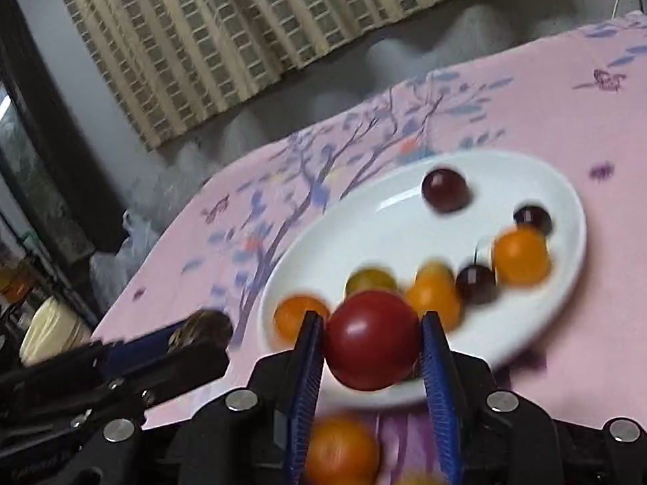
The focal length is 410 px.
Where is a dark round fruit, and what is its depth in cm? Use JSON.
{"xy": [444, 188], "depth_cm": 34.5}
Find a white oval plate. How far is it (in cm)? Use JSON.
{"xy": [381, 224], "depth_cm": 39.1}
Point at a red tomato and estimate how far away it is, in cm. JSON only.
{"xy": [374, 332], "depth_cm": 11.3}
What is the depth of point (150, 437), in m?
0.070
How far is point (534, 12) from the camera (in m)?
0.944
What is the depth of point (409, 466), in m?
0.194
